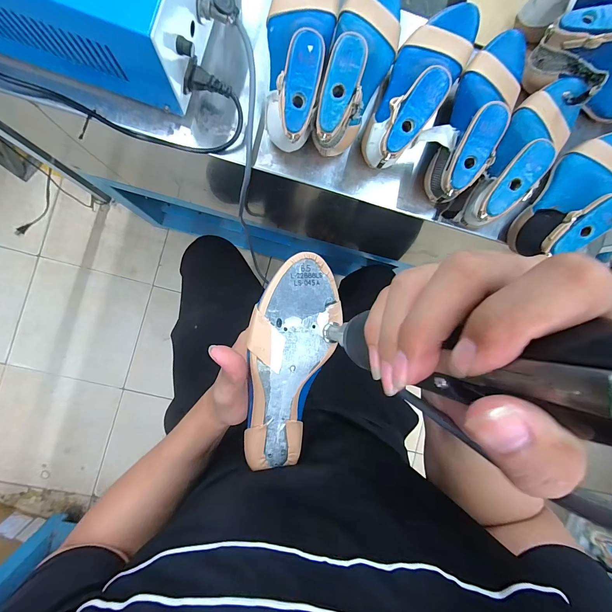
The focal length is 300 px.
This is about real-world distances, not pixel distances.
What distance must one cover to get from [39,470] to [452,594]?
1475 mm

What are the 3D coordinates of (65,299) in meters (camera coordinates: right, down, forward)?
(-0.911, -0.023, 1.124)

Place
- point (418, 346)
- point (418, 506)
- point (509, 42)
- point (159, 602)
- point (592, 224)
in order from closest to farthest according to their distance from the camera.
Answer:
point (418, 346), point (159, 602), point (418, 506), point (592, 224), point (509, 42)

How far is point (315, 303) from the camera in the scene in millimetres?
272

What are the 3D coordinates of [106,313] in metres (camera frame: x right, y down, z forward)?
(-0.755, 0.027, 1.128)

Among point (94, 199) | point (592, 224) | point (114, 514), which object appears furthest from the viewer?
point (94, 199)

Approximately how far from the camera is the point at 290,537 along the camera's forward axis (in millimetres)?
218

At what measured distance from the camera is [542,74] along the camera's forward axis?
0.443 metres

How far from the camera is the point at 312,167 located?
0.434m

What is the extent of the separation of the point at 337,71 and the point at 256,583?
0.462 metres

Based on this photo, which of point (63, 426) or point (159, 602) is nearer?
point (159, 602)

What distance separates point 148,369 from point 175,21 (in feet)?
3.704

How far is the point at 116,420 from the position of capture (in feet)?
3.695

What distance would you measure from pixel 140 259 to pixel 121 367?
41.3 centimetres

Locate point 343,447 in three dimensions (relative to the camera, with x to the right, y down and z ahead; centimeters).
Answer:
(4.6, 17.4, 36.7)

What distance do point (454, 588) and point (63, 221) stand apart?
1.458 meters

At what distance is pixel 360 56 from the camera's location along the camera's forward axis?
32.3cm

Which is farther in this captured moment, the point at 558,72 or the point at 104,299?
the point at 104,299

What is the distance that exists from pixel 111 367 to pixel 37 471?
17.94 inches

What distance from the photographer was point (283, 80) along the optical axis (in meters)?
0.327

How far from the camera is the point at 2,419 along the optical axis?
108.8 centimetres

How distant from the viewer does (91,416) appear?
1122 millimetres

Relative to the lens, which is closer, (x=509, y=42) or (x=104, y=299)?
(x=509, y=42)
